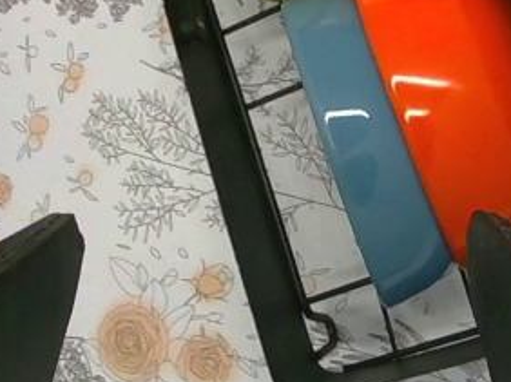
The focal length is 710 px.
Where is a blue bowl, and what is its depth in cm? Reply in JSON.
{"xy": [377, 176], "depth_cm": 20.6}
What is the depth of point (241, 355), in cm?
33.8
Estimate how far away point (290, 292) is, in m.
0.292
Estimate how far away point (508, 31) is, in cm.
21.0
